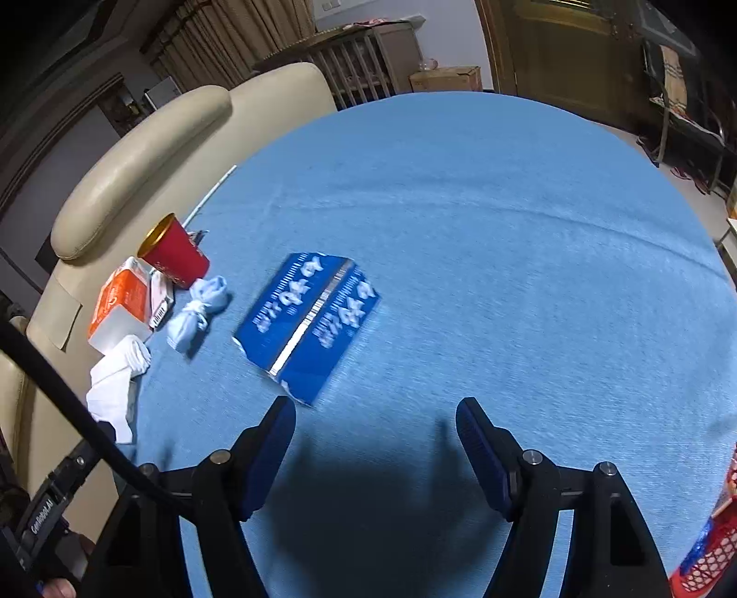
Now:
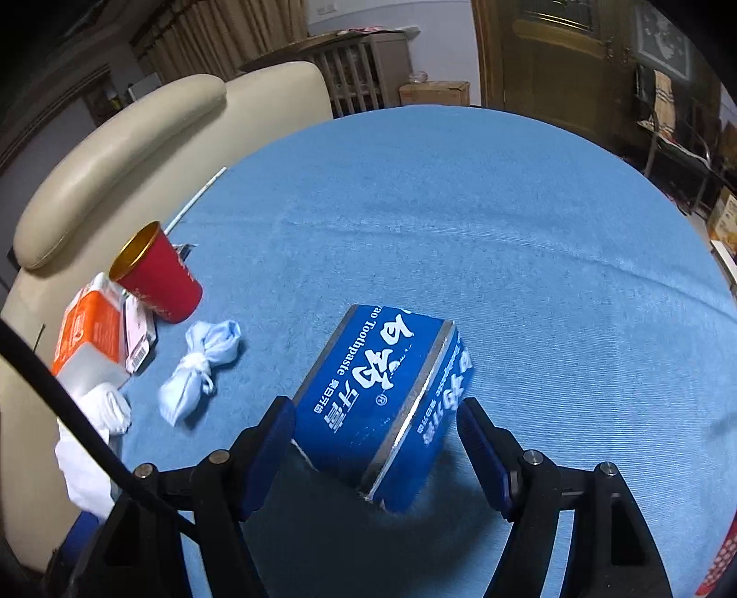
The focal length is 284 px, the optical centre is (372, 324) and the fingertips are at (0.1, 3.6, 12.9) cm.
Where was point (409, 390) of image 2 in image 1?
[312, 306]
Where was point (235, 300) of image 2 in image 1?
[231, 267]
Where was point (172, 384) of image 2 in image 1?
[176, 320]
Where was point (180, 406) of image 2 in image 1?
[180, 335]
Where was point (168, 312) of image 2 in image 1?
[182, 279]
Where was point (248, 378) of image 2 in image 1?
[232, 318]
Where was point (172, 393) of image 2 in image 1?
[175, 326]
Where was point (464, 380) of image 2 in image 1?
[365, 305]
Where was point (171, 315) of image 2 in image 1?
[184, 282]
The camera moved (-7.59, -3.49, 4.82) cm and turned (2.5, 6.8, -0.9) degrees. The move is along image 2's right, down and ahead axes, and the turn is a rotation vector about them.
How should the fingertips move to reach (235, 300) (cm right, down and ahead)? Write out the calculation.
Same point in image 1: (231, 267)
Lens distortion: too large to triangulate
Depth by eye: about 22.6 cm
Right of the camera: about -11.9 cm
Down from the camera: about -2.1 cm
From the fingertips = (right, down, depth) - fingertips = (-11.9, -2.1, 22.6) - (0.1, 3.6, 12.9) = (-12.0, -5.7, 9.7) cm
Between the fingers? no
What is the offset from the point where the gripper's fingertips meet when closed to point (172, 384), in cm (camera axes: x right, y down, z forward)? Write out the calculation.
Same point in image 1: (176, 320)
Lens distortion: too large to triangulate
Depth by eye: about 14.3 cm
Right of the camera: about -12.6 cm
Down from the camera: about 3.8 cm
From the fingertips = (right, down, depth) - fingertips = (-12.6, 3.8, 14.3) - (0.1, 3.6, 12.9) = (-12.7, 0.2, 1.4) cm
Between the fingers? no
